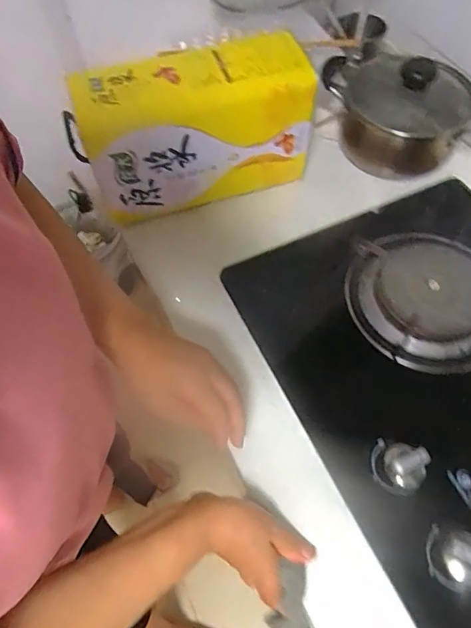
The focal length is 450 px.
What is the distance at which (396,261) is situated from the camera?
0.58 meters

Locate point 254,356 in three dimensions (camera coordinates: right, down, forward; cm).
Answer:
(2.3, 5.1, 54.8)

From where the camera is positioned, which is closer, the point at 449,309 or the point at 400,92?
the point at 449,309

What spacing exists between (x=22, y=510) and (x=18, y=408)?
5.5 centimetres

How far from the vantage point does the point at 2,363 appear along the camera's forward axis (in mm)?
252

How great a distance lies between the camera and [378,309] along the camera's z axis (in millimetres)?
555

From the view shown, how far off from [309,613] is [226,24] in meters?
0.80

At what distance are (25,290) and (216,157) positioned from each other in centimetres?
38.0

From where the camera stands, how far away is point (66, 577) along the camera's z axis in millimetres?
340

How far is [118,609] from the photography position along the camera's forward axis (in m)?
0.34

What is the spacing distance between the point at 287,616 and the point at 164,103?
553 mm

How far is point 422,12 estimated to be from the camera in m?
0.71

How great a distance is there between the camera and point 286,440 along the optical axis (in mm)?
497

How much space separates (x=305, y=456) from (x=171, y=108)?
416 millimetres

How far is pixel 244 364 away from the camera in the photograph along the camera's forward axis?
54.5cm

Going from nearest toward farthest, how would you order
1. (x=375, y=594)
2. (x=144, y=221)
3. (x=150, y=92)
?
(x=375, y=594) → (x=150, y=92) → (x=144, y=221)

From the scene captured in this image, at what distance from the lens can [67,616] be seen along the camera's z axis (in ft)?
1.05

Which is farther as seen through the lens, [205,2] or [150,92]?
[205,2]

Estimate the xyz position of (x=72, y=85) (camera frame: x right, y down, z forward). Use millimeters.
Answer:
(-188, -262, 522)

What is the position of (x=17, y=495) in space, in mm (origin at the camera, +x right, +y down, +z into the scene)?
(-117, 98, 245)

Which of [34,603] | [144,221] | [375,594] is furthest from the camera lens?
[144,221]

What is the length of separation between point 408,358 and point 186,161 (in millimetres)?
367
